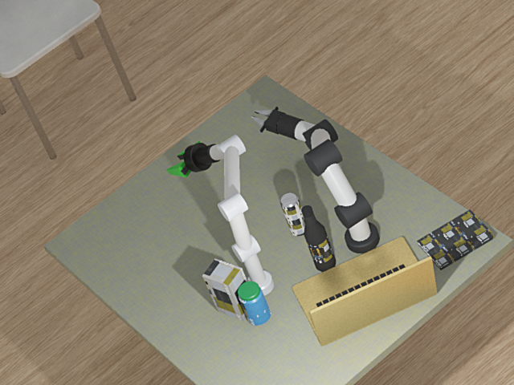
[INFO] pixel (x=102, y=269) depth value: 4.7 m
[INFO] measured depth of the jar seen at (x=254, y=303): 4.3 m
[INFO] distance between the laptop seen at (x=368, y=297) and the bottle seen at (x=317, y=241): 0.3 m
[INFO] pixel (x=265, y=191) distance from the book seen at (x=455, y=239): 0.6 m
